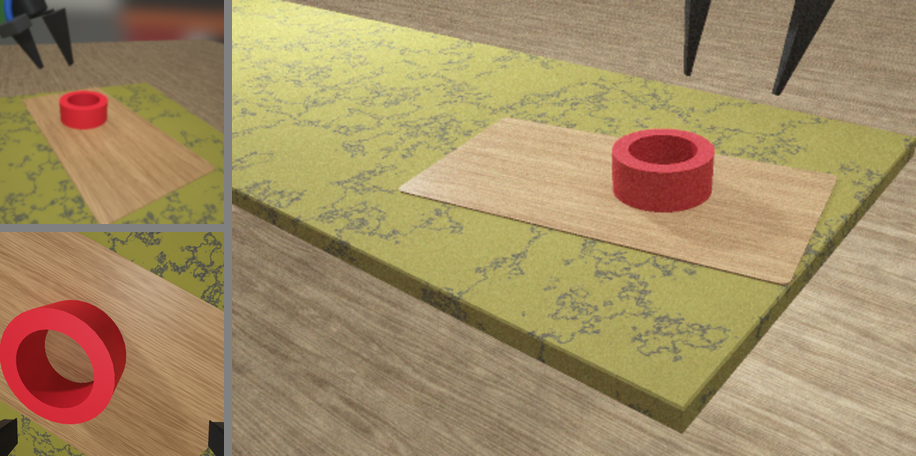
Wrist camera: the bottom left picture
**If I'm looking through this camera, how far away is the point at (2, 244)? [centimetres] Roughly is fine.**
21 centimetres

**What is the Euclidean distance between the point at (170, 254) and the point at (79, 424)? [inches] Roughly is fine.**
8 inches

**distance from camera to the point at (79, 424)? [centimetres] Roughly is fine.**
26 centimetres

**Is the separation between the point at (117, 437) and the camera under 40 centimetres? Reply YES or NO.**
YES

